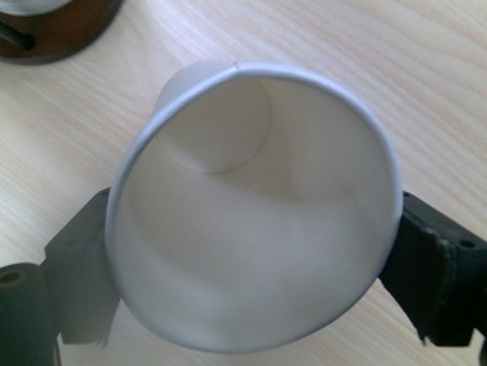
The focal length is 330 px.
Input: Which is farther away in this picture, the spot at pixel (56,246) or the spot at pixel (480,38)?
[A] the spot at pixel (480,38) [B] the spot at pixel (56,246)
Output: A
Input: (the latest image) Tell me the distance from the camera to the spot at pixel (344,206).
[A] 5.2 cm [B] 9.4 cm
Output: B
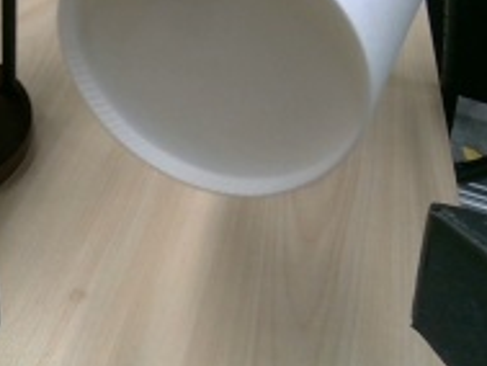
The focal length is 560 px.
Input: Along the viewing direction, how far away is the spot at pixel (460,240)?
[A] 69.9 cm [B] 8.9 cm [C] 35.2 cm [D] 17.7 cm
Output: B
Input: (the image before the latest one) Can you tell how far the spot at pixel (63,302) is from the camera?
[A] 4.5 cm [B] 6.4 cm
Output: B
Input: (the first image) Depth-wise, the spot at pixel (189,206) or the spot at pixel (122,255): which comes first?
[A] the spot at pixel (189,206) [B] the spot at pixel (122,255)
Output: B
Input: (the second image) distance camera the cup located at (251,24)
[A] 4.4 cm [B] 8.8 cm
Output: B
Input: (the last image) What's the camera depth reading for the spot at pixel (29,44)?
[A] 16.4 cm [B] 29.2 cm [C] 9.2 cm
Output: B
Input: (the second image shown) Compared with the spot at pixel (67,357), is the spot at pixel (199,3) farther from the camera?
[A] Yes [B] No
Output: B
